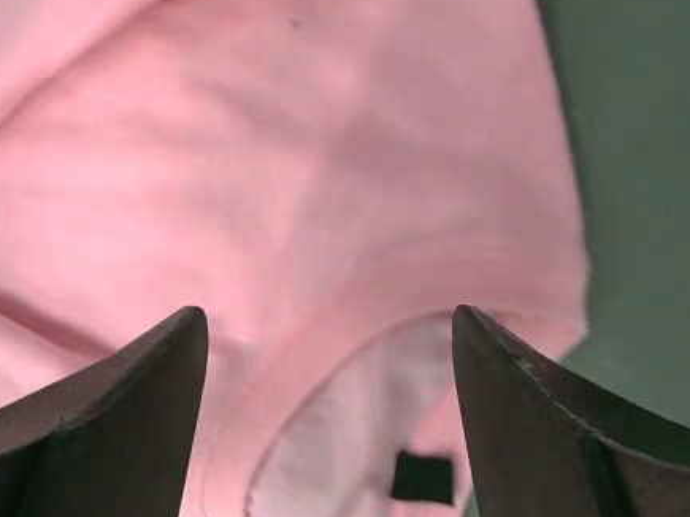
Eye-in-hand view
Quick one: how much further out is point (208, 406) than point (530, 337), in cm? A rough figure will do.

About 3 cm.

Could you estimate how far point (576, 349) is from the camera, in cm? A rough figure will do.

Around 18 cm.

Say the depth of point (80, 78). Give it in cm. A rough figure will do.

It's roughly 19 cm from the lens.

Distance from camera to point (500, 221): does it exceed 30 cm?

nope

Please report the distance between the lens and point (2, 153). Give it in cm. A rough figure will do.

The depth is 20 cm.

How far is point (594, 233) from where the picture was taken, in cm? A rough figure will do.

Roughly 17 cm.

